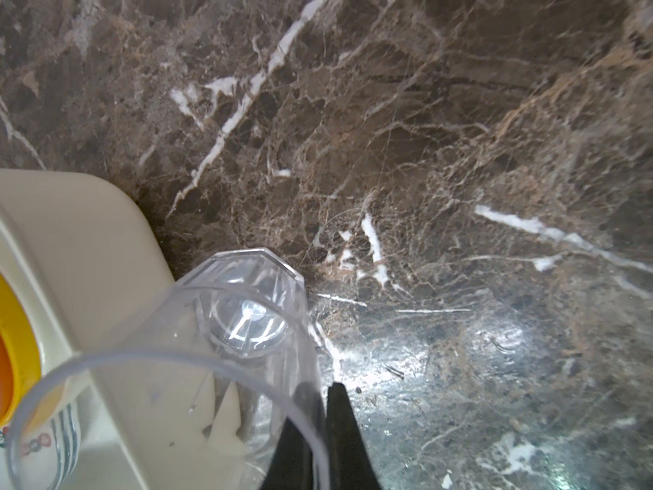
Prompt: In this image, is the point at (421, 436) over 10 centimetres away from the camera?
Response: Yes

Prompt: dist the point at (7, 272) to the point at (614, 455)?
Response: 32.5 centimetres

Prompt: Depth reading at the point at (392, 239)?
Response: 15.1 centimetres

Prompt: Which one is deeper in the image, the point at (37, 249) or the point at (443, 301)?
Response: The point at (443, 301)

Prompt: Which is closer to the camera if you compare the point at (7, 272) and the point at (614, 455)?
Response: The point at (7, 272)

